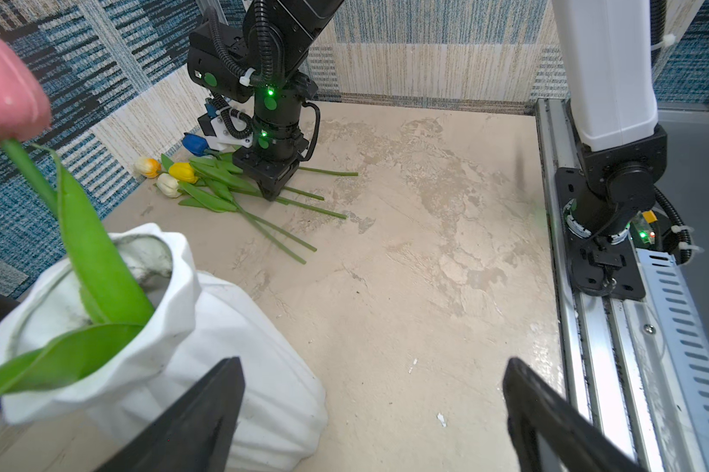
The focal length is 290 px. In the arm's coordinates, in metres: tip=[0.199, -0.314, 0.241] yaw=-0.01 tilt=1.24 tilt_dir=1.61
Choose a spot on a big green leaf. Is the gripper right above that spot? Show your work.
Big green leaf: pixel (74, 354)
Where the gripper would land: (401, 459)
Gap right in the picture ≈ -0.089 m
Gap up in the picture ≈ 0.004 m
Picture right, in the arm's axes = (cos(yaw), sin(yaw)) = (cos(-0.01), sin(-0.01)) = (1.000, -0.010)
Picture up, in the arm's axes = (-sin(yaw), cos(yaw)) = (0.010, 1.000)
Move = gap right × picture right + gap up × picture up = -0.089 × (1.000, -0.010) + 0.004 × (0.010, 1.000) = (-0.089, 0.005) m
Goal = tip + move = (0.199, -0.314) + (-0.089, 0.005) = (0.110, -0.309) m
Distance to move = √((-0.089)² + 0.005²) = 0.089 m
Lined up (within 0.02 m)? 0.089 ≥ 0.02, so no
